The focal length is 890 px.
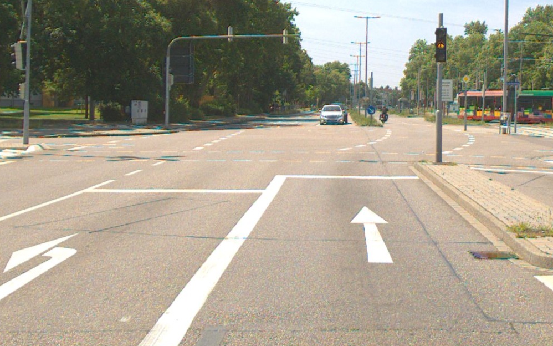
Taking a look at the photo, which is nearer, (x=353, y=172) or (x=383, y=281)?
(x=383, y=281)

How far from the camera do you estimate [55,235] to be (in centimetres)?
1077

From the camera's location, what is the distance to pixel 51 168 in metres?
21.9

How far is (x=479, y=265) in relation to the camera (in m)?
8.65

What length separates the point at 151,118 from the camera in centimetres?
6257

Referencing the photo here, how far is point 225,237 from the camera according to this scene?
1043 cm

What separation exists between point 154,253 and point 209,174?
33.5 ft

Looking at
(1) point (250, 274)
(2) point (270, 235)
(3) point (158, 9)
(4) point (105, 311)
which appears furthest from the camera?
(3) point (158, 9)

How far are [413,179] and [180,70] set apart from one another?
46652mm

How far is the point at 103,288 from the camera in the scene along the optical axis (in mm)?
7660

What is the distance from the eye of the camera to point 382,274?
8.21m

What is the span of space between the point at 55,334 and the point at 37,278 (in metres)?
2.05

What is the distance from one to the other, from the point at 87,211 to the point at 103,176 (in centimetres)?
614

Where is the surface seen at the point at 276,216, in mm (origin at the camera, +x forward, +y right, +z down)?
(12413, 6, 565)

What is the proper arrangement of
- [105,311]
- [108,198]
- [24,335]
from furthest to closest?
[108,198]
[105,311]
[24,335]

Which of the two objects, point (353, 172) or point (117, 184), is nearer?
point (117, 184)

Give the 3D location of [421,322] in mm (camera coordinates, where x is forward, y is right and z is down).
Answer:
(6399, 1039, 1017)

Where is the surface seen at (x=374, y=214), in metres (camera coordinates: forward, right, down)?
(12.46, 1.36, 0.56)

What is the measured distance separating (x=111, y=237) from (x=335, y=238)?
2574 millimetres

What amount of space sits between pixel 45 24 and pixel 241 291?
5635 cm

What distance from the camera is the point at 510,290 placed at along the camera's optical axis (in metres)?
7.48

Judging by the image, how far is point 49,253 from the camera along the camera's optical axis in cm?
936
